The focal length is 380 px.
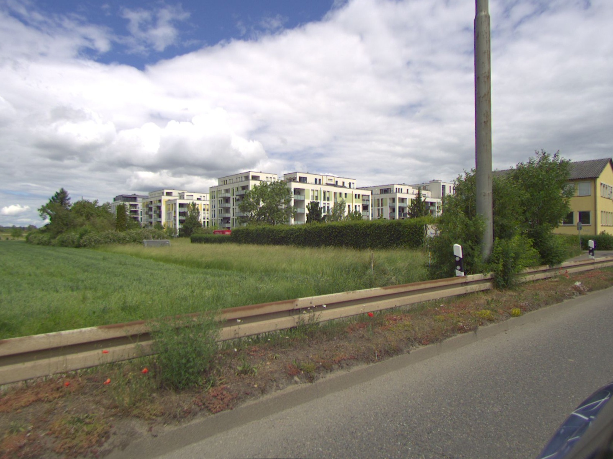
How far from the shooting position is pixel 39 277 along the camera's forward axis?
1807 cm

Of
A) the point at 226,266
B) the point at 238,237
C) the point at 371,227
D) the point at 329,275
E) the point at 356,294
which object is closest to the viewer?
the point at 356,294

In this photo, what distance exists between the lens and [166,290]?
13.6 metres

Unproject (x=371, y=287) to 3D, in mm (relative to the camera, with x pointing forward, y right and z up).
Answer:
(15436, 2552, -2247)

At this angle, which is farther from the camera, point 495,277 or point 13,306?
point 13,306

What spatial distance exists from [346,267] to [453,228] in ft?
31.4

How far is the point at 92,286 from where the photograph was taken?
604 inches

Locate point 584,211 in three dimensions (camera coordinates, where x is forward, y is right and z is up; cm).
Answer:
(5511, 3790, 239)

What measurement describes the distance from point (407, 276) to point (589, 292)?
8.76 meters

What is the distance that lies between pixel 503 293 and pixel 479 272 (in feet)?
1.72

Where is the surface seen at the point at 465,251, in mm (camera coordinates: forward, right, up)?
(7536, 3023, -404)

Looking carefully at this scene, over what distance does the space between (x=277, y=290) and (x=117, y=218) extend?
68.9 metres

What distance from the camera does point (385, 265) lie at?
17056 millimetres

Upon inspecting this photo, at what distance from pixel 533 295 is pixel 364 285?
8.10 metres

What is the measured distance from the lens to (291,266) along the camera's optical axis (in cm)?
1962

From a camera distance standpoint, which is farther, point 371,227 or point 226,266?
point 371,227

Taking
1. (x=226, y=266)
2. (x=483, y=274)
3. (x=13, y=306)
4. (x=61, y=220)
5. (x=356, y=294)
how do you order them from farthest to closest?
(x=61, y=220) > (x=226, y=266) > (x=356, y=294) > (x=13, y=306) > (x=483, y=274)

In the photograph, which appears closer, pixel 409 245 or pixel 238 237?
pixel 409 245

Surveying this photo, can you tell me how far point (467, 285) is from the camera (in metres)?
6.99

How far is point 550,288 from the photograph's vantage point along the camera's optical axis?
27.7 feet

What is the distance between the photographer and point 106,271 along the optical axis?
21.2 metres

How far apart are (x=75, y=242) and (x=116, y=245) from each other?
28.9 feet

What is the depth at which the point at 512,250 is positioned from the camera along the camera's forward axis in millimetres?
7735
